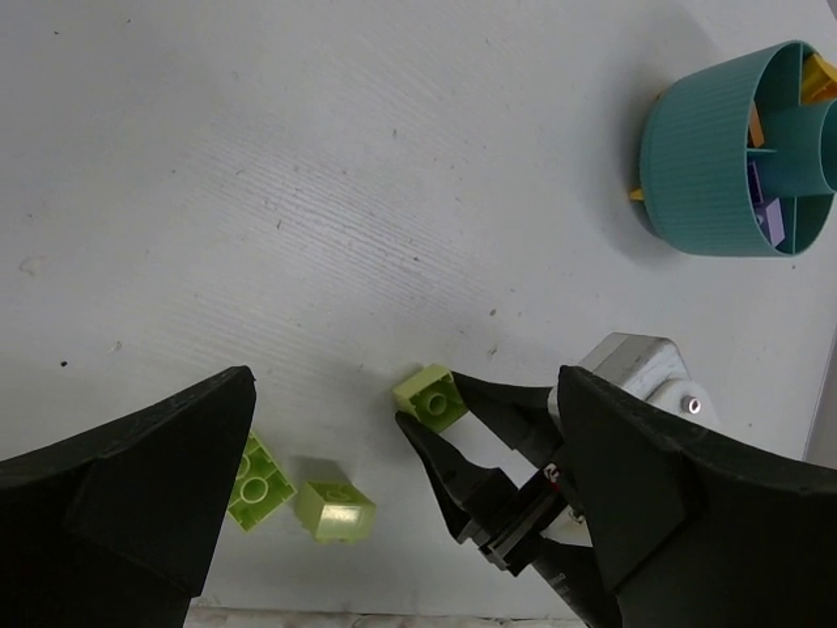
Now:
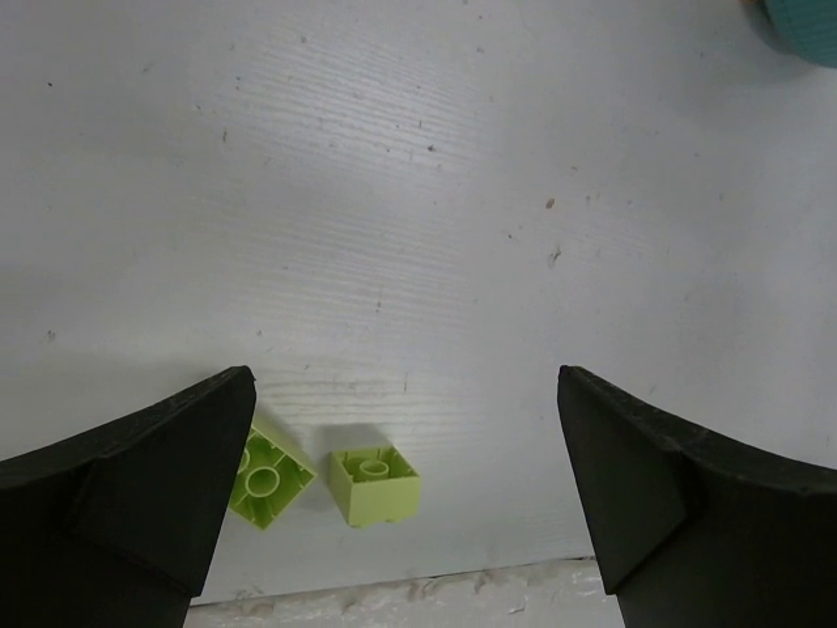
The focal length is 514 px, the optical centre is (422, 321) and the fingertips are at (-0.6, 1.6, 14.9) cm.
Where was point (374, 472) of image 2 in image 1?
[339, 498]
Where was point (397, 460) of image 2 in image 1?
[356, 493]
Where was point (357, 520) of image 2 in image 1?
[321, 534]
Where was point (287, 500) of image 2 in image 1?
[269, 509]
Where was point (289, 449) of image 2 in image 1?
[279, 466]
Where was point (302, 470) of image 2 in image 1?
[287, 485]
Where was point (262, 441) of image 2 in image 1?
[259, 453]
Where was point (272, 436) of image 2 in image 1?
[267, 450]
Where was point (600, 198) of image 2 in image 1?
[528, 314]
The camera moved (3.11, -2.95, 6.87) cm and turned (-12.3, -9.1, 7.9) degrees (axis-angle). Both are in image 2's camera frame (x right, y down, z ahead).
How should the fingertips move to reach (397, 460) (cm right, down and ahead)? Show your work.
In image 1: (356, 493)
Lens distortion: small
With the camera's turn undone = (356, 493) rotated by (12.3, 9.1, -7.9) degrees = (455, 378)
Shift in y = 378 - 460 = -82 px
Pixels from centre = 378 - 321 = 57 px
Depth = (focal length * move down - pixels from centre * move ahead) / shift = (514 * (-2.95) - 57 * 6.87) / (-82) = (-1516.3 - 391.59) / (-82) = -1907.89 / (-82) = 23.3 cm
Right of the camera = (x - centre x) * depth / focal length = (397 - 422) * 23.3 / 514 = -1.1 cm
Down from the camera = (y - centre y) * depth / focal length = (460 - 321) * 23.3 / 514 = 6.3 cm
Offset = (right, down, depth) - fingertips = (-1.1, 6.3, 23.3) - (-0.6, 1.6, 14.9) = (-0.5, 4.7, 8.4) cm
Between the fingers? no
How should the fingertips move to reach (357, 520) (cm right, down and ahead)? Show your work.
In image 1: (321, 534)
Lens distortion: small
With the camera's turn undone = (321, 534) rotated by (12.3, 9.1, -7.9) degrees = (428, 417)
Shift in y = 417 - 520 = -103 px
Pixels from centre = 417 - 321 = 96 px
Depth = (focal length * move down - pixels from centre * move ahead) / shift = (514 * (-2.95) - 96 * 6.87) / (-103) = (-1516.3 - 659.52) / (-103) = -2175.82 / (-103) = 21.1 cm
Right of the camera = (x - centre x) * depth / focal length = (357 - 422) * 21.1 / 514 = -2.7 cm
Down from the camera = (y - centre y) * depth / focal length = (520 - 321) * 21.1 / 514 = 8.2 cm
Offset = (right, down, depth) - fingertips = (-2.7, 8.2, 21.1) - (-0.6, 1.6, 14.9) = (-2.1, 6.6, 6.2) cm
Between the fingers? no
